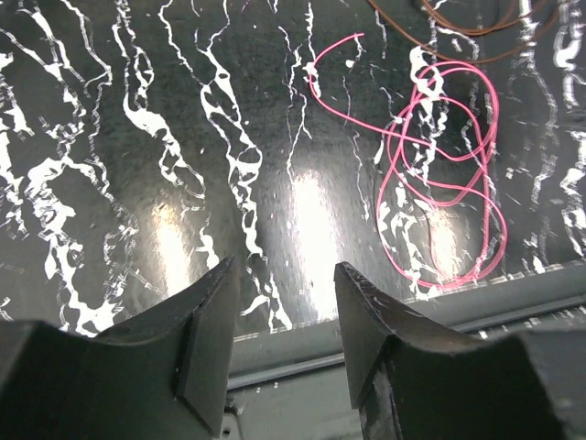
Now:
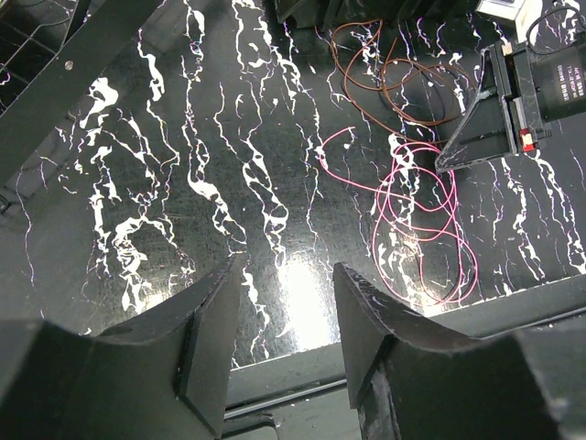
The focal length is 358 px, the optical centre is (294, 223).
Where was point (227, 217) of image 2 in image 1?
[179, 162]
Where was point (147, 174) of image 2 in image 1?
[67, 98]
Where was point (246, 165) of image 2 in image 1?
[206, 88]
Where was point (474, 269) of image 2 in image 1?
[502, 239]
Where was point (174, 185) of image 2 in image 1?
[105, 115]
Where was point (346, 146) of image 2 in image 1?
[349, 63]
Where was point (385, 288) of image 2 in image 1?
[385, 258]
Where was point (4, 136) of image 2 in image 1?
out of view
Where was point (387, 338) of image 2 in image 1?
on the gripper
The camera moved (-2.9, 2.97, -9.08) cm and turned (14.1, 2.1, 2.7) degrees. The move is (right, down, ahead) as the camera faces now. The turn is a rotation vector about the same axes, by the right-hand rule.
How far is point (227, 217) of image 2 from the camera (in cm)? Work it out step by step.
Same point in image 1: (179, 162)
Lens distortion: small
Corrected for the turn = (179, 162) rotated by (-14.1, -2.1, -2.7) degrees = (165, 256)
Disparity in x = 165 − 227 = -62 px
Pixels from centre = 165 − 294 = -129 px
Depth = (focal length × move right − pixels from centre × move ahead) / disparity = (358 × (-2.9) − (-129) × (-9.08)) / (-62) = (-1038.2 − 1171.32) / (-62) = -2209.52 / (-62) = 35.6 cm
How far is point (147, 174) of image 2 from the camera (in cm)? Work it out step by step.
Same point in image 1: (67, 98)
Lens distortion: small
Corrected for the turn = (67, 98) rotated by (-14.1, -2.1, -2.7) degrees = (57, 200)
Disparity in x = 57 − 147 = -90 px
Pixels from centre = 57 − 294 = -237 px
Depth = (focal length × move right − pixels from centre × move ahead) / disparity = (358 × (-2.9) − (-237) × (-9.08)) / (-90) = (-1038.2 − 2151.96) / (-90) = -3190.16 / (-90) = 35.4 cm
